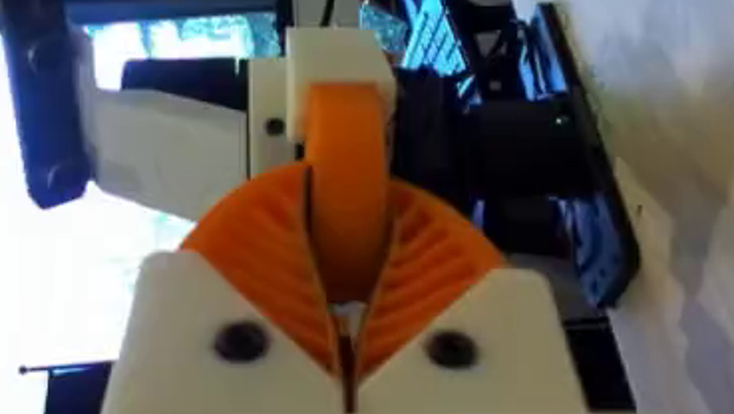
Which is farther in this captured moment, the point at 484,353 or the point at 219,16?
the point at 219,16

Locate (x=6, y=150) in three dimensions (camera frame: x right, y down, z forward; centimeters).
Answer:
(-149.7, -23.5, 294.7)

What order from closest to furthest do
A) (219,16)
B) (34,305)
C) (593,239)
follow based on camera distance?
(593,239) < (34,305) < (219,16)

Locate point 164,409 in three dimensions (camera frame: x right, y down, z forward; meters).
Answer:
(-0.036, 0.035, 0.130)

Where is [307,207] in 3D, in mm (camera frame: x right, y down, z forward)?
(-15, 0, 182)

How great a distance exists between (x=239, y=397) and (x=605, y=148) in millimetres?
344

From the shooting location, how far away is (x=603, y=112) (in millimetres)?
428

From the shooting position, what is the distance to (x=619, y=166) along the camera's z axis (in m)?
0.41

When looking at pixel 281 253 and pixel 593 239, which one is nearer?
pixel 281 253

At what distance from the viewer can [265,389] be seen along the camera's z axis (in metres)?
0.14

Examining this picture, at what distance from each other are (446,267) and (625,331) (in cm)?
29.9

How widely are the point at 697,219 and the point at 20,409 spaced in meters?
2.63

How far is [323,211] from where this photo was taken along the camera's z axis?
0.18 metres

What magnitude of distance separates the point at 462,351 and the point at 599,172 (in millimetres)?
300

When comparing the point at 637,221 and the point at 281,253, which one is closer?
the point at 281,253

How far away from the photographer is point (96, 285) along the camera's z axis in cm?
274.2

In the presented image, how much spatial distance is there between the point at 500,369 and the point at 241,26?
125.92 inches

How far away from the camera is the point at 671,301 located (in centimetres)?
37.0

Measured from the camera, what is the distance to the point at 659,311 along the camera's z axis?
38.4cm

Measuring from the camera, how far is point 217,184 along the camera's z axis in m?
0.33

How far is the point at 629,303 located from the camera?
0.42m

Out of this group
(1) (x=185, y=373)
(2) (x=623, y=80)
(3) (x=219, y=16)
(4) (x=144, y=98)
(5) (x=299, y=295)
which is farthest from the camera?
(3) (x=219, y=16)

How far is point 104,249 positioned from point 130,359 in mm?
2841
